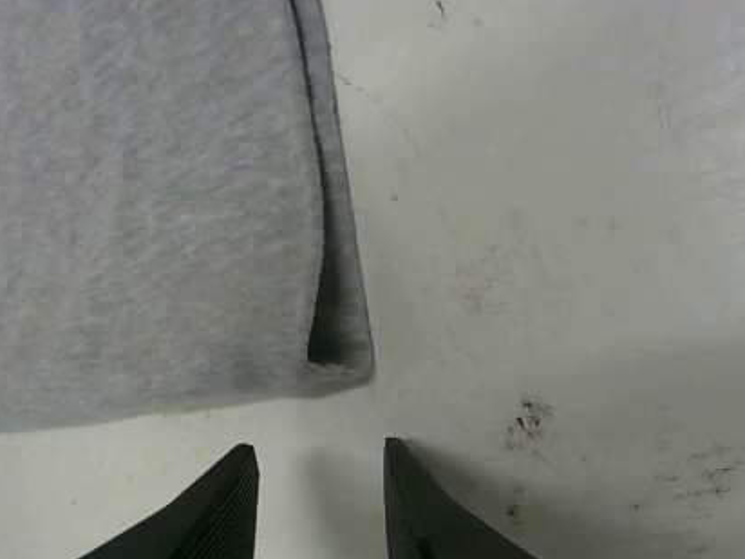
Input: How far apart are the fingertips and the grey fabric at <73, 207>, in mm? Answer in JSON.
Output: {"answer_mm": 125}
